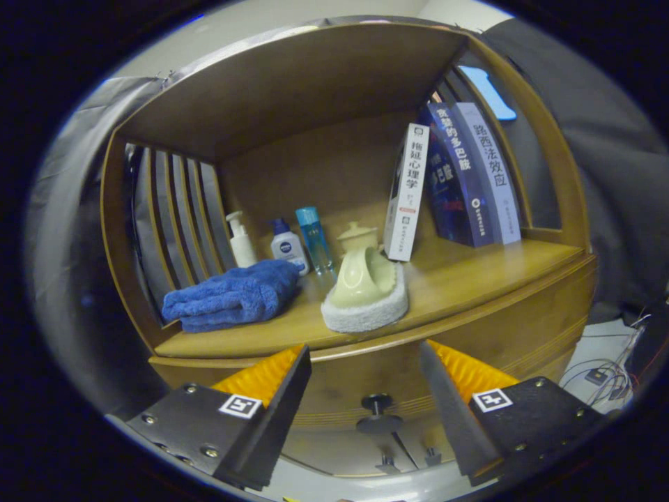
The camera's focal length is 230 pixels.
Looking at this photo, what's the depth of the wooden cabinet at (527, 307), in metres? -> 0.130
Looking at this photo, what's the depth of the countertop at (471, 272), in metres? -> 0.208
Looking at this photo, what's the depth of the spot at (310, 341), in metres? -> 0.170
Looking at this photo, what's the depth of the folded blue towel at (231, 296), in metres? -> 0.228
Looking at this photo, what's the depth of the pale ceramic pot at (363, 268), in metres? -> 0.180
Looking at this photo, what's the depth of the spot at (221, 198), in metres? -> 0.524
